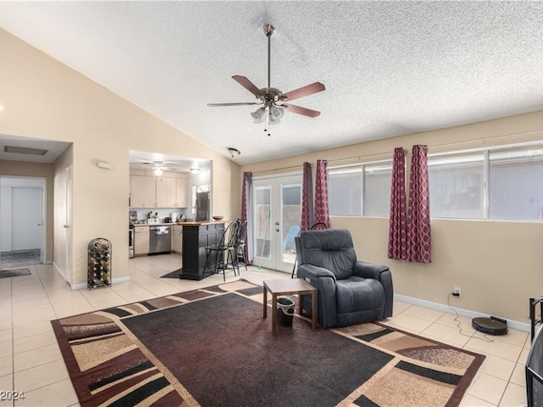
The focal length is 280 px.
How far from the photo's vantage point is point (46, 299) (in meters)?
4.18

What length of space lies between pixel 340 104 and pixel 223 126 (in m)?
2.26

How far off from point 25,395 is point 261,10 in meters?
3.70

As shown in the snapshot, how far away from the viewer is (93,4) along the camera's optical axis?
120 inches

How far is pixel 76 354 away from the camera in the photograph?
2.64 m

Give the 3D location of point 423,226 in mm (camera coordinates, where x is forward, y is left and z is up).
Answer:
(3829, -2118, -320)

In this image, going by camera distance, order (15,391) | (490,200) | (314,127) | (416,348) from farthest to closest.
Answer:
(314,127) → (490,200) → (416,348) → (15,391)

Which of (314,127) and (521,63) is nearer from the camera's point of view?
(521,63)

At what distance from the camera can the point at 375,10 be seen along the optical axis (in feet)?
7.61

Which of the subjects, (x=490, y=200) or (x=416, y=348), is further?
(x=490, y=200)

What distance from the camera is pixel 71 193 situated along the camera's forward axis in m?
4.73

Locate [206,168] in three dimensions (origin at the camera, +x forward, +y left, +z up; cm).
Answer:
(718, 167, 91)

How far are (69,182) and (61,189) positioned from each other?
0.99m

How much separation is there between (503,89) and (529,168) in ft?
3.52

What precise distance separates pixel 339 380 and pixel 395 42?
9.94 feet

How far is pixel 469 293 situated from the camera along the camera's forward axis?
357 cm

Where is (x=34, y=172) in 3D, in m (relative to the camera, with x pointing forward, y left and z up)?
(6.55, 5.51, 0.71)

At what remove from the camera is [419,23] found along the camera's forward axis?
2331 mm

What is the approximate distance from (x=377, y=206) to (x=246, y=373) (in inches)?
129

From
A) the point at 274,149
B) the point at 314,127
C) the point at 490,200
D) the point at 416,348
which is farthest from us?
the point at 274,149

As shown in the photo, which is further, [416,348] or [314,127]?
[314,127]

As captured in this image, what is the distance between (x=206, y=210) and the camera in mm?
7150

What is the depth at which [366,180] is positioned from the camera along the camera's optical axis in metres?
4.71
